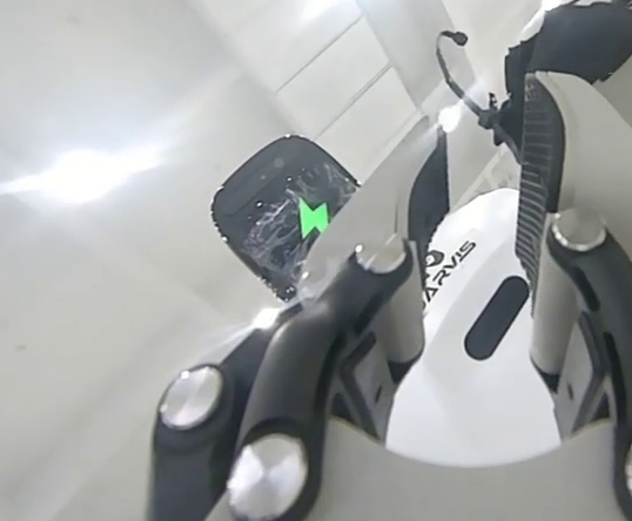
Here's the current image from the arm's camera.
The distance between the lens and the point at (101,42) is 11.5 feet.
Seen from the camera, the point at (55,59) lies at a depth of 11.4 feet.
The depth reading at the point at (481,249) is 1.4 feet.
